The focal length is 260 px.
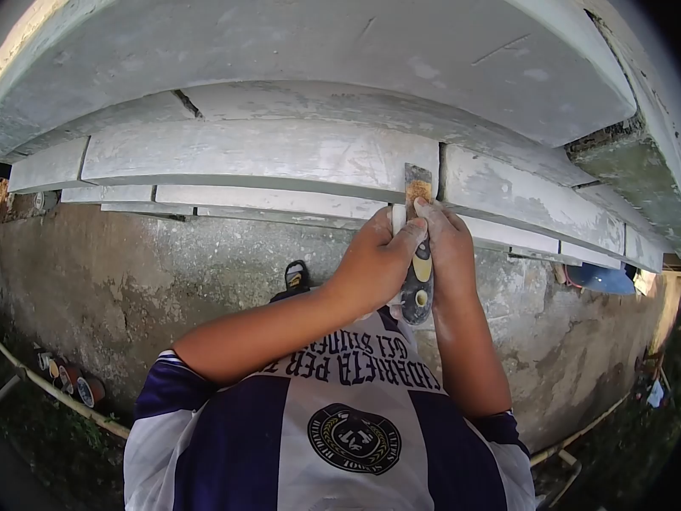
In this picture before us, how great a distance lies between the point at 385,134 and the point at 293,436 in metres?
0.340

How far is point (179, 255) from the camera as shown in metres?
1.344

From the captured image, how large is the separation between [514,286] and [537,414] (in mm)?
1596

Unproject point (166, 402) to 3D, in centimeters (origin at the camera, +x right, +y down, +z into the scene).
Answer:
(-17.7, 15.3, 19.3)

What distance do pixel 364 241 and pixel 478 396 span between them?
0.778 ft

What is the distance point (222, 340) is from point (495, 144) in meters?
0.403

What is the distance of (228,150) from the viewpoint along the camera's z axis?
0.983 feet

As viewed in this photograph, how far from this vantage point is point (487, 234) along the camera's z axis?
2.023 feet

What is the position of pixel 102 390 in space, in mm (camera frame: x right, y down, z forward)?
(-1935, 1129, 1240)

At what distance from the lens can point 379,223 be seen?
256 millimetres

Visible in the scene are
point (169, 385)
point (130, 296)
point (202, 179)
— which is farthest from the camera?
point (130, 296)

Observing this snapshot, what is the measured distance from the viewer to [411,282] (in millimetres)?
235

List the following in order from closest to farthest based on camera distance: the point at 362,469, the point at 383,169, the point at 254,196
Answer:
the point at 362,469 → the point at 383,169 → the point at 254,196

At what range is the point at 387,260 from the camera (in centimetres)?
22.8

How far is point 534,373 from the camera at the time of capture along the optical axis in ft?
5.361

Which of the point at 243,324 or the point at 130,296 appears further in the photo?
the point at 130,296

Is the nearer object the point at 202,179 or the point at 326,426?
the point at 326,426

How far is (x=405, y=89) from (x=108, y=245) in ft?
7.009

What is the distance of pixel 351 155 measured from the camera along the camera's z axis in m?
0.308

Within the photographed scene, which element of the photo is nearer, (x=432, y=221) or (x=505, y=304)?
(x=432, y=221)

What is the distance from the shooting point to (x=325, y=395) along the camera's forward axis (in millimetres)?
215

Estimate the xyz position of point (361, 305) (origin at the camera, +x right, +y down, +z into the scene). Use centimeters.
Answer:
(1.9, 4.5, 23.0)

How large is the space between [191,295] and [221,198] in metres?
1.079
